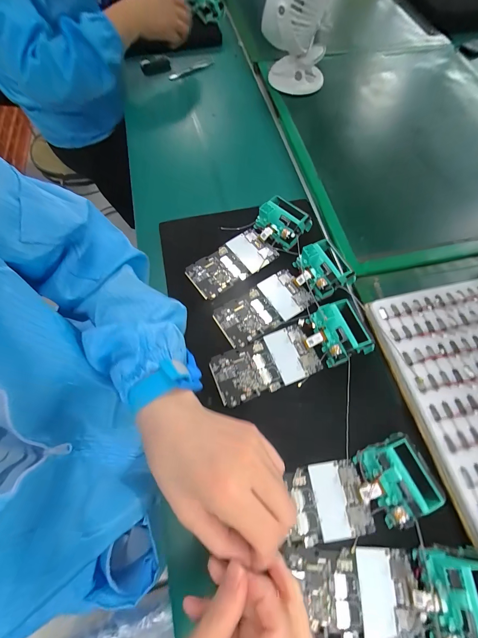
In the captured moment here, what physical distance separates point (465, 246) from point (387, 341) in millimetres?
215

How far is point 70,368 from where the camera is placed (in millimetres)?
235

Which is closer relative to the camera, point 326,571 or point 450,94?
point 326,571

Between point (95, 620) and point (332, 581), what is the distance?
1.131 feet

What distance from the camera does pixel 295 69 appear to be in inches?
22.18

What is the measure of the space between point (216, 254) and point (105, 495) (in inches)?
12.90

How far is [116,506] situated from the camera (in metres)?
0.30

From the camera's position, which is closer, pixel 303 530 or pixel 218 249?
pixel 303 530

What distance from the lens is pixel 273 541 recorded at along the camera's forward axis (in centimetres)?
18.5

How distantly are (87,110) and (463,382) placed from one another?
0.91m

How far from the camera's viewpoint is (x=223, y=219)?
459mm

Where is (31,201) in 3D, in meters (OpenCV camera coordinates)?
(-0.173, -0.098, 0.237)

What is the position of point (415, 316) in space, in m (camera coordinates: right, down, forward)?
(0.218, -0.003, 0.351)

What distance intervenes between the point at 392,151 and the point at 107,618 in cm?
96.8

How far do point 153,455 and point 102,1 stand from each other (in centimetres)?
110.5

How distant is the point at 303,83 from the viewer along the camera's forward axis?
0.53 meters

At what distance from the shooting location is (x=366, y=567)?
0.28m

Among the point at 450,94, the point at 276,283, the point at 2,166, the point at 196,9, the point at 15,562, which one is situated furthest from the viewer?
the point at 196,9

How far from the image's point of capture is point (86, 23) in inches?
20.22

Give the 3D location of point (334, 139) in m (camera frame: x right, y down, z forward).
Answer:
(0.198, -0.374, 0.593)

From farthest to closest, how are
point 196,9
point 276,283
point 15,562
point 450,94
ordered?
point 196,9
point 450,94
point 276,283
point 15,562

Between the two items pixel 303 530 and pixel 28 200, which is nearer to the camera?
pixel 28 200

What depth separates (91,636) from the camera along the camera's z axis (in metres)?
0.37
